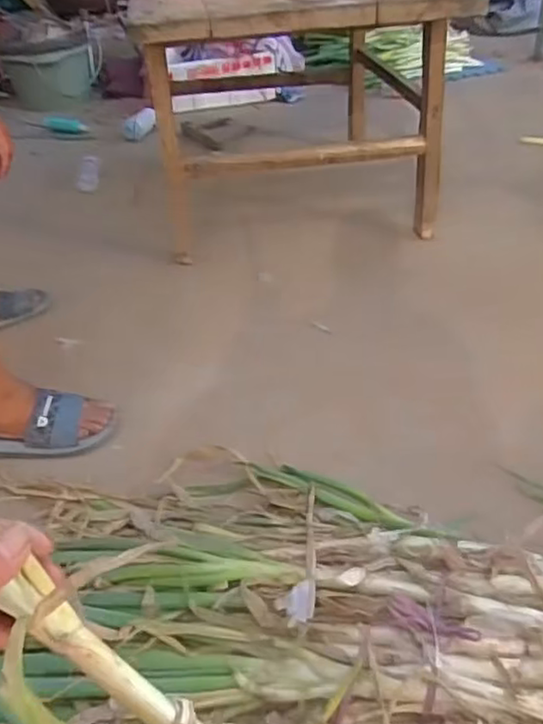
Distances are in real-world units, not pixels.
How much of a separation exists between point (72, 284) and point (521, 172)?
1237mm

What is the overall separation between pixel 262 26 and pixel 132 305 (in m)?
0.659

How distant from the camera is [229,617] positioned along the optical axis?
2.411ft

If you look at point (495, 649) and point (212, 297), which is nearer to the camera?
point (495, 649)

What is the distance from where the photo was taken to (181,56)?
2.667m

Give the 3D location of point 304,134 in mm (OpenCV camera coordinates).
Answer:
(108, -753, 2132)

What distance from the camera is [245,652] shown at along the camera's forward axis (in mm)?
701

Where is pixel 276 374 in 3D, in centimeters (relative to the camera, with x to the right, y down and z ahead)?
(1.0, 2.4, 124.2)

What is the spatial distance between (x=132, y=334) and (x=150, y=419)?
0.274 meters

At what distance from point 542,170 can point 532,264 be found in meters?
0.430

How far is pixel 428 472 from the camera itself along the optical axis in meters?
1.068

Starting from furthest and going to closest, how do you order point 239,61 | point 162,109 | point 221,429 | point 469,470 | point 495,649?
point 239,61 → point 162,109 → point 221,429 → point 469,470 → point 495,649

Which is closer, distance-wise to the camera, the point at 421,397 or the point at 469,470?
the point at 469,470

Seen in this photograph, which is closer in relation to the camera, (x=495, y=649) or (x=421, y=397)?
(x=495, y=649)

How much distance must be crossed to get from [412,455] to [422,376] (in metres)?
0.166

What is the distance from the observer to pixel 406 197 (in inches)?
67.60

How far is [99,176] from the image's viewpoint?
207.0 centimetres

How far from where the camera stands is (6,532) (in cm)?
32.4

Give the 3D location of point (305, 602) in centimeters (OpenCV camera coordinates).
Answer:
(3.7, 25.9, 70.5)

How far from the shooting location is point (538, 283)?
1.398m

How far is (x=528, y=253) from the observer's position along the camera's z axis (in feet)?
4.987

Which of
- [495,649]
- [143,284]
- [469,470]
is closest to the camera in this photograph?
[495,649]

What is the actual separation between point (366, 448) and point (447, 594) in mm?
431
